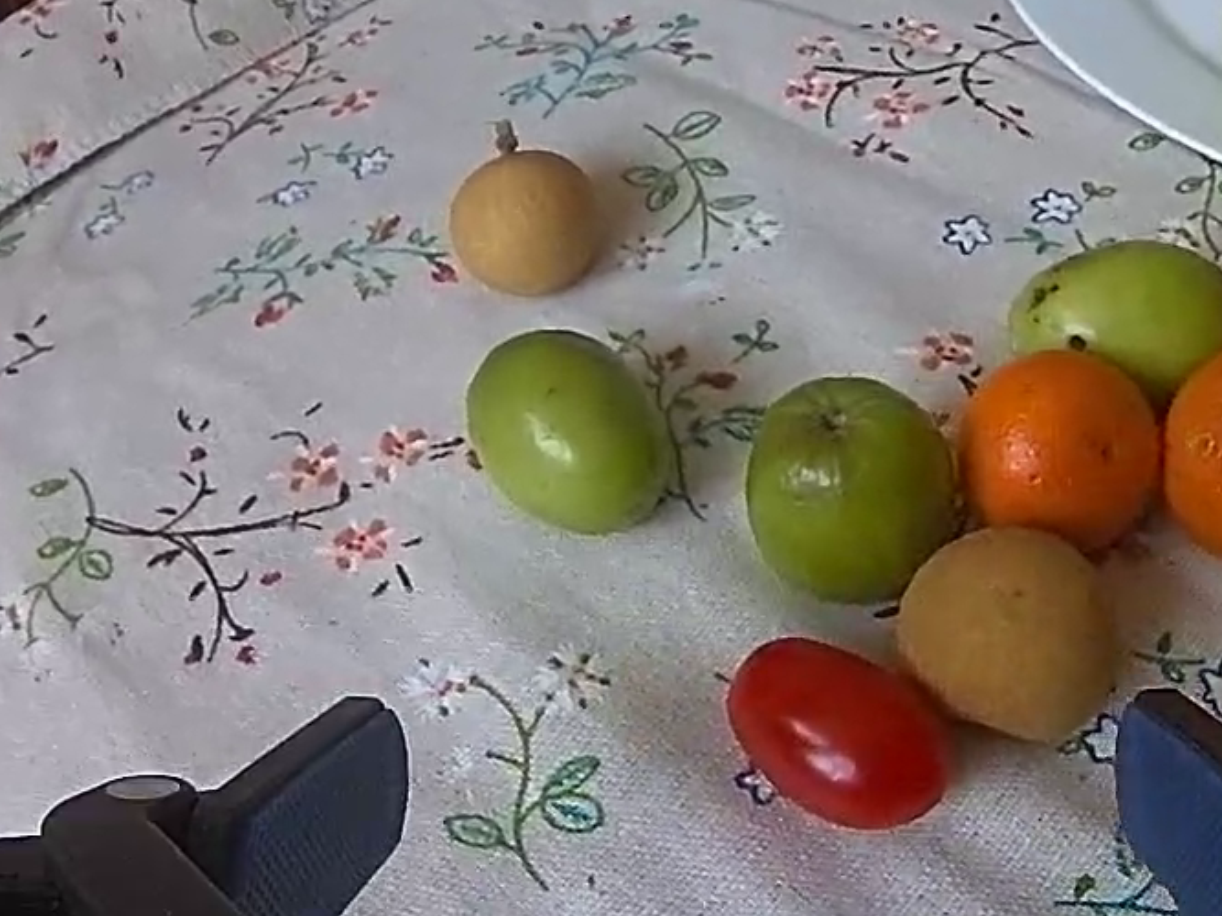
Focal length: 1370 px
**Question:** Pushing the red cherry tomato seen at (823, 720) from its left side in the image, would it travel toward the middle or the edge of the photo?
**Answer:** the edge

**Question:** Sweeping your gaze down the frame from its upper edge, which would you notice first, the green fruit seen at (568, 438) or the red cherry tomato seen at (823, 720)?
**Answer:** the green fruit

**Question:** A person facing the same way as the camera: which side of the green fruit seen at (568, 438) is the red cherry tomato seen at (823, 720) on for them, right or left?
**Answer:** right

